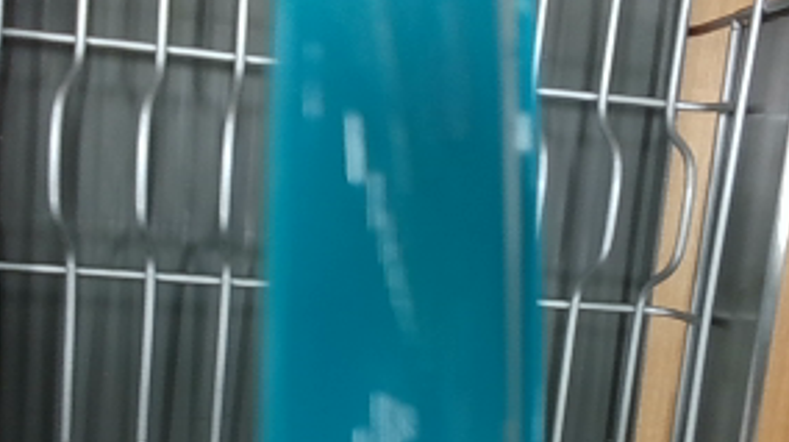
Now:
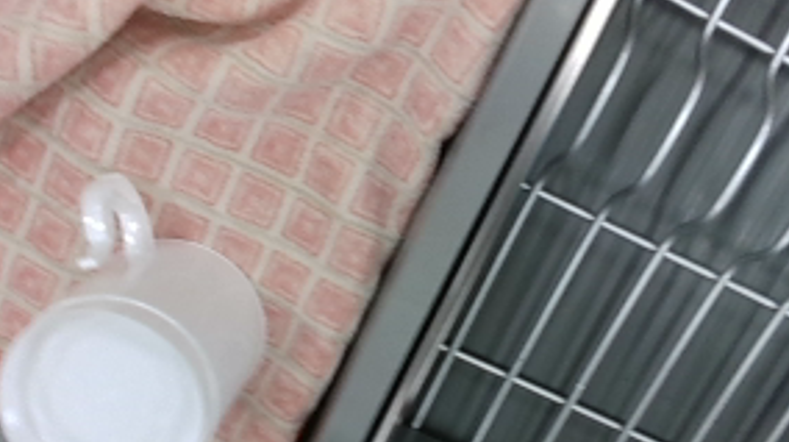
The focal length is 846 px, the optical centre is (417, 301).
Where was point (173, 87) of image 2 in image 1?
out of view
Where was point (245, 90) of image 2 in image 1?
out of view
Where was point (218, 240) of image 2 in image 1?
out of view
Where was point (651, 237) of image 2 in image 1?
[131, 266]
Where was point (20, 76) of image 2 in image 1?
out of view
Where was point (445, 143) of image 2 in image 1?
out of view
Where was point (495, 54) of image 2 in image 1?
out of view
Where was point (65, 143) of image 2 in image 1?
out of view
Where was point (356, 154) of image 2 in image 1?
out of view
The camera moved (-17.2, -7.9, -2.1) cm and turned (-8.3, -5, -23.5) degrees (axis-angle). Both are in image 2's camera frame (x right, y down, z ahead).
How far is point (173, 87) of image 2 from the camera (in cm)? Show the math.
Match in image 1: out of view, so can't triangulate
Estimated depth ≈ 30.1 cm
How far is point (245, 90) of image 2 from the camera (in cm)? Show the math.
Match in image 1: out of view, so can't triangulate
Estimated depth ≈ 29.9 cm
